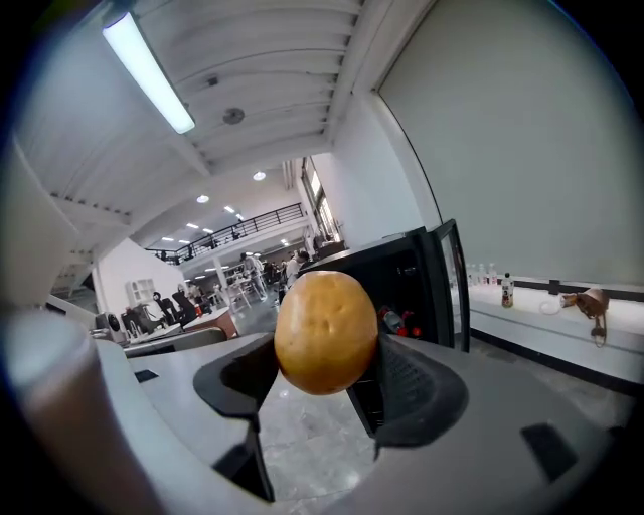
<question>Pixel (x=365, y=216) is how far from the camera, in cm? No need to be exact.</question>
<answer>about 229 cm</answer>
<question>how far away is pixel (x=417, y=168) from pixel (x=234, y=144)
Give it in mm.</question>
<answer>about 2490 mm</answer>
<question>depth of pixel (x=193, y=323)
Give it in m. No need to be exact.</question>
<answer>about 1.77 m</answer>
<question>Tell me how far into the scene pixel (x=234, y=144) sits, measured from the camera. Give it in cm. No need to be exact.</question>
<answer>about 179 cm</answer>
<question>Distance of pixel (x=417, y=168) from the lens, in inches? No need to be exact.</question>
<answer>about 49 in</answer>
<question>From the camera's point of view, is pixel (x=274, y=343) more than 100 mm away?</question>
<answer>no</answer>
